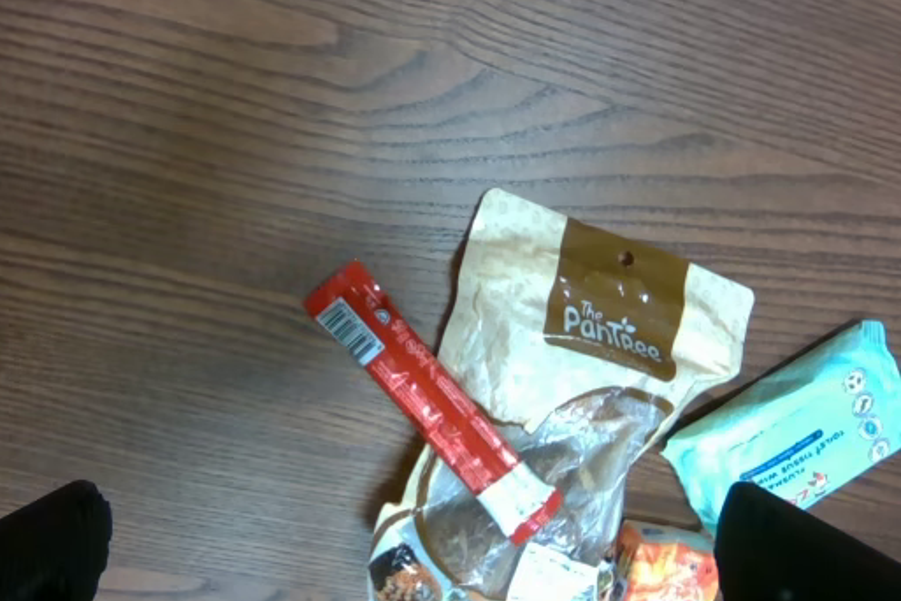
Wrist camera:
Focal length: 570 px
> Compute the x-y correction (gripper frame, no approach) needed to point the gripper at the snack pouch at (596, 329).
right by 8.9 centimetres, down by 5.2 centimetres
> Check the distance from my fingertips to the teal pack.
29.4 centimetres
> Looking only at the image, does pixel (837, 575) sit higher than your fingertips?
no
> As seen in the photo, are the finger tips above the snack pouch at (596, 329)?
no
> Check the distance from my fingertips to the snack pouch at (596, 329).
19.4 centimetres
